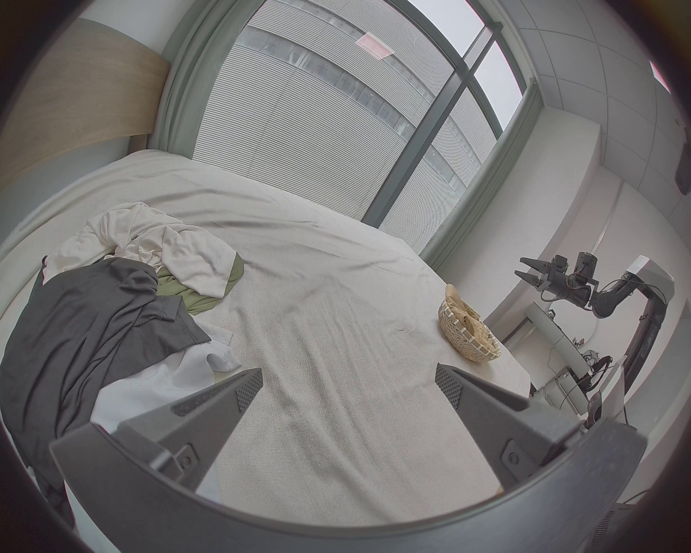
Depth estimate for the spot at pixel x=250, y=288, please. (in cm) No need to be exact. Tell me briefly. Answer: Looks like 32 cm.
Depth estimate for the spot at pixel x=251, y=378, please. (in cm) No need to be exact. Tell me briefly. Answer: Looks like 8 cm.
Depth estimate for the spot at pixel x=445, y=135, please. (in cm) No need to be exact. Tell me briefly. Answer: Looks like 117 cm.
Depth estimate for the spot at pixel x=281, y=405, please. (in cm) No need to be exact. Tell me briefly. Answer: Looks like 20 cm.
